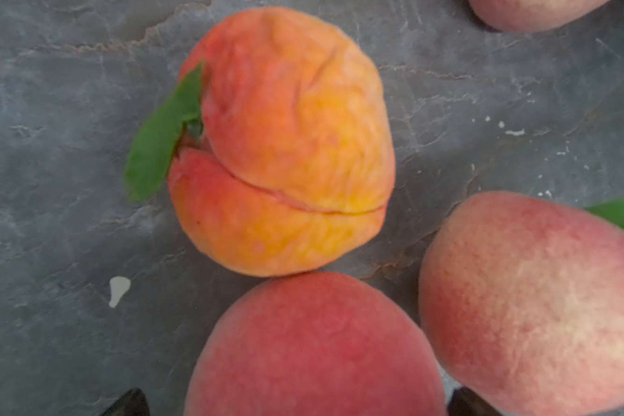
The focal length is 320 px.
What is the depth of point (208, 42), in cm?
8.3
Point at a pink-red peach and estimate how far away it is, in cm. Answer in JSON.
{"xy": [316, 411], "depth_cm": 6.3}
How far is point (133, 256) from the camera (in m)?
0.118
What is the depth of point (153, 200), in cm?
12.0
